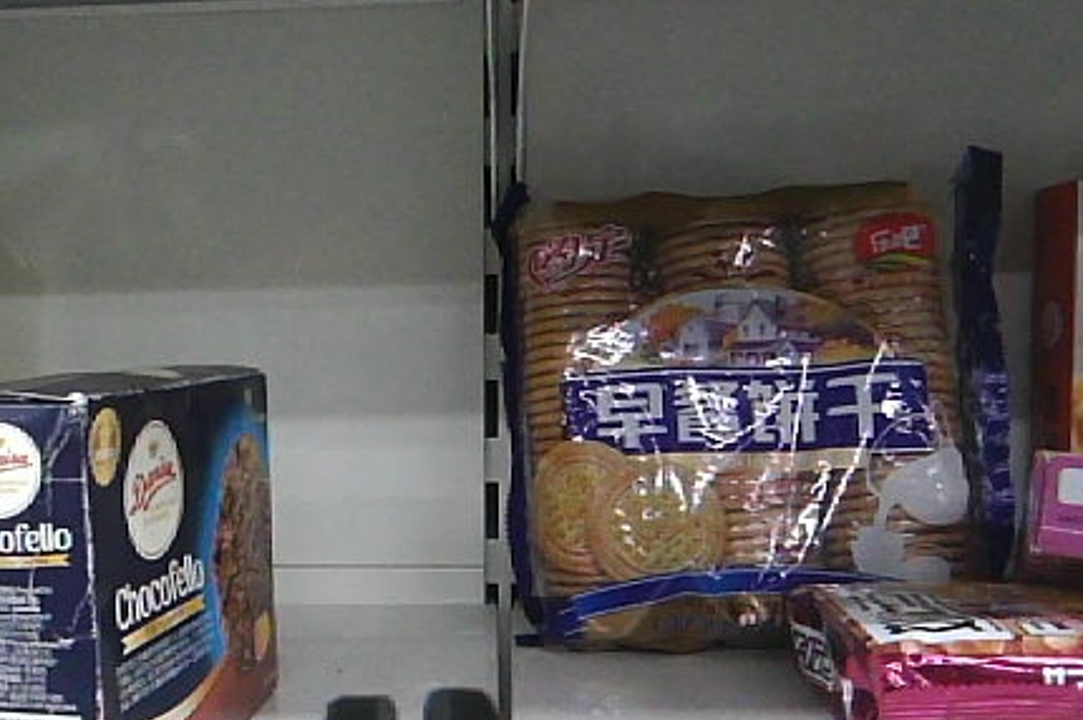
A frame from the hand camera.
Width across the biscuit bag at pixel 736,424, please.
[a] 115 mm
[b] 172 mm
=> [b] 172 mm
